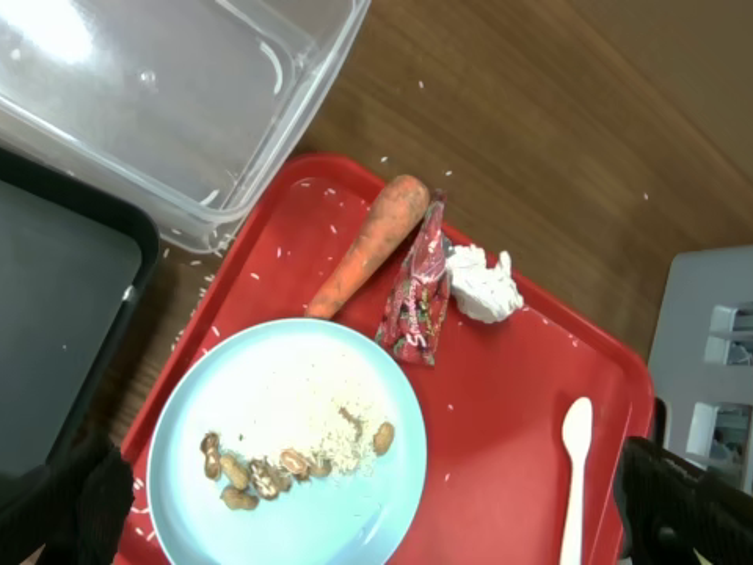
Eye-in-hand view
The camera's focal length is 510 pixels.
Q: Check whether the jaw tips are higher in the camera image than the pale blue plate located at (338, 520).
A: Yes.
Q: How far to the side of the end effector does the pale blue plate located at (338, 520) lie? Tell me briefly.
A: 2.4 cm to the left, approximately.
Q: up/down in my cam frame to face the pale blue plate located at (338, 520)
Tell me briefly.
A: Shift down, then it points at the pale blue plate located at (338, 520).
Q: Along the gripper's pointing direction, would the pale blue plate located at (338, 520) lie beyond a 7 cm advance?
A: Yes.
